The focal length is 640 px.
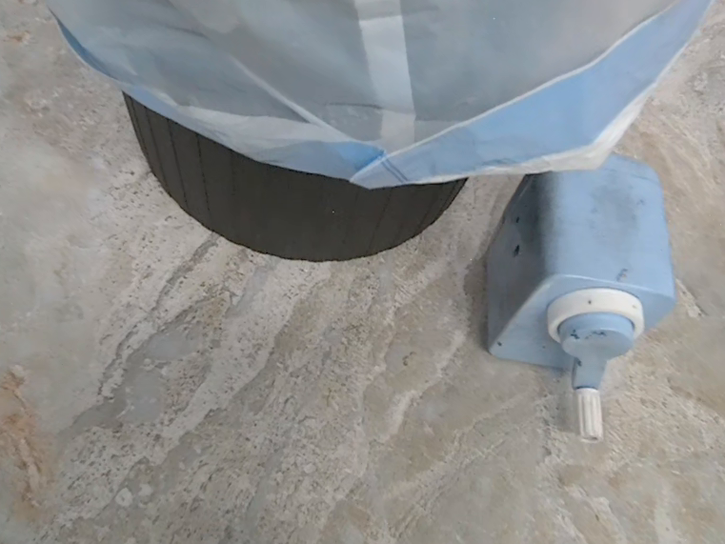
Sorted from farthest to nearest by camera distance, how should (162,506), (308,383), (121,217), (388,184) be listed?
(121,217) > (308,383) > (162,506) > (388,184)

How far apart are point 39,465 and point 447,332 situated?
175 mm

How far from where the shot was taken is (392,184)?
0.179 meters

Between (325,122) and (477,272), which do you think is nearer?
(325,122)

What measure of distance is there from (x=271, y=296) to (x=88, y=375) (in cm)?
8.1

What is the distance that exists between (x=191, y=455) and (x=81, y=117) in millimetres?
172

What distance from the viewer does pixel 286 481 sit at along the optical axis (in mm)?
260

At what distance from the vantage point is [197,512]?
250 mm

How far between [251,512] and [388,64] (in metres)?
0.169

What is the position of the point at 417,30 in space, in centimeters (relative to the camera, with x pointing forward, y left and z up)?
(16.1, -1.4, 5.8)

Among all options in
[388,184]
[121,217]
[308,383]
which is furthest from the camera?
[121,217]

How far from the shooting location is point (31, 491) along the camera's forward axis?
0.245 m

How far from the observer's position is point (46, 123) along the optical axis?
0.320 meters

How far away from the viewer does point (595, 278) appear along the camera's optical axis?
9.18 inches

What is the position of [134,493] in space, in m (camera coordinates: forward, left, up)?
(0.250, 0.086, -0.078)

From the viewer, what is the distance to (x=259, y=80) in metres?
0.177

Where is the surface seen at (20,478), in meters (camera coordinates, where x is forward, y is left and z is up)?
(0.246, 0.127, -0.072)

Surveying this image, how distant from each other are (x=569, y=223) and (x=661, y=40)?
3.55 inches

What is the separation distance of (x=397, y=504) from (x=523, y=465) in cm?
5.8

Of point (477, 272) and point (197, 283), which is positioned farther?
point (477, 272)

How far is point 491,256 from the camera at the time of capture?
0.307 meters

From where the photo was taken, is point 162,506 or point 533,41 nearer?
point 533,41

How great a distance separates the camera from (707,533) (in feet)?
0.908
